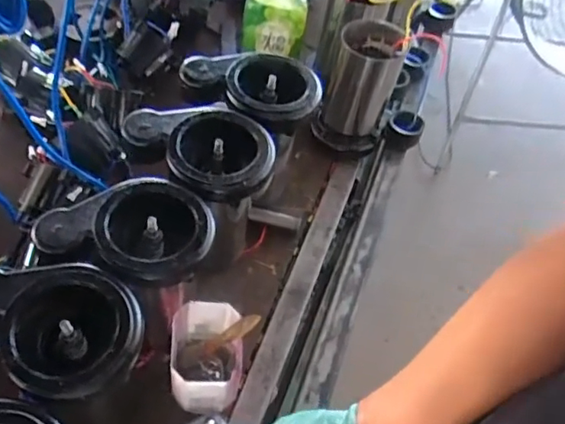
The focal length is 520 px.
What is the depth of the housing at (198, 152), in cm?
57.9
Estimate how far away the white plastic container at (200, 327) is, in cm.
56.6
